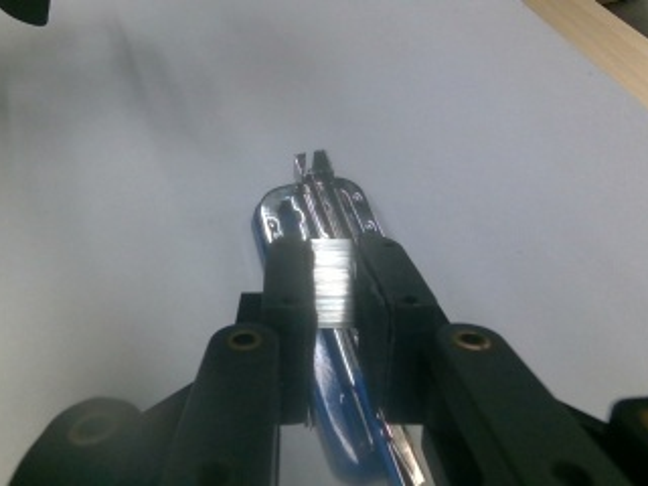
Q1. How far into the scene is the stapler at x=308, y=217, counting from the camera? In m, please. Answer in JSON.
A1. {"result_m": 0.193}

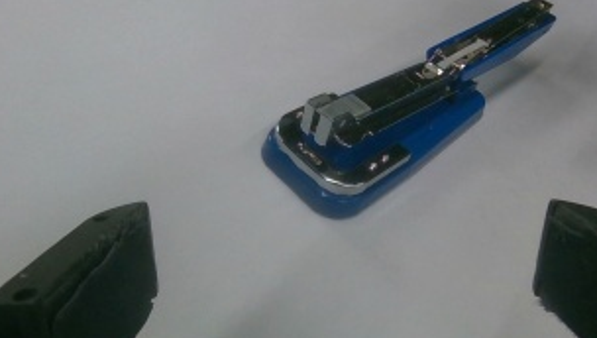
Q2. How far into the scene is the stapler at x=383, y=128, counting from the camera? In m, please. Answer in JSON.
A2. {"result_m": 0.197}

